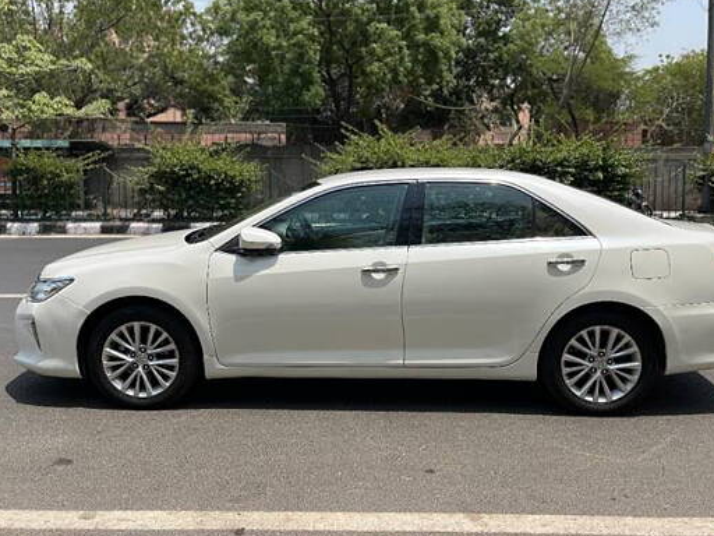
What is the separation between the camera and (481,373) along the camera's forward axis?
507cm

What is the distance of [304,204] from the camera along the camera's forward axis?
5.16m

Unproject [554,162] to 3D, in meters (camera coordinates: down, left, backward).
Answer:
(-2.37, -4.43, -18.00)

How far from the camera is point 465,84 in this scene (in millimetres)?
38552

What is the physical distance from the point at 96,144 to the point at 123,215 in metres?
6.18

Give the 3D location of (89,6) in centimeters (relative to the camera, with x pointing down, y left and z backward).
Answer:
(-928, 948, -2826)

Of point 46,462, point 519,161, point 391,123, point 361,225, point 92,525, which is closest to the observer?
point 92,525

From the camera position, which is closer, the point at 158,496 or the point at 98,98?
the point at 158,496

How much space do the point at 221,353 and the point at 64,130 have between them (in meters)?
27.0

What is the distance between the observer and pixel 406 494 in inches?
156

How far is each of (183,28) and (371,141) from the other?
1536 cm

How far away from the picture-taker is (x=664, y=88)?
44.4 meters

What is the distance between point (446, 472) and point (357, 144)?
1520cm

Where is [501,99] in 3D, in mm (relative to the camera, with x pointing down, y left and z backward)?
(-8374, -7191, -39853)

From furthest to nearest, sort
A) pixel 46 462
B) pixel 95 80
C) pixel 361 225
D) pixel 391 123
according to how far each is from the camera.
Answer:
pixel 391 123, pixel 95 80, pixel 361 225, pixel 46 462

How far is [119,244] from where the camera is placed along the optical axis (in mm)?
5638

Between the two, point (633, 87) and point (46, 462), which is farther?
point (633, 87)

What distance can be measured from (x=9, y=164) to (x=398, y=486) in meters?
17.8

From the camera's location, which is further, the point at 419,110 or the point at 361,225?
the point at 419,110

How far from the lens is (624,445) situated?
4.63 meters

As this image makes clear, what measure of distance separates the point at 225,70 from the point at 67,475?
93.1 feet

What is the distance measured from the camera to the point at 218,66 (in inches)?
1275

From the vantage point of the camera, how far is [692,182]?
66.7 feet
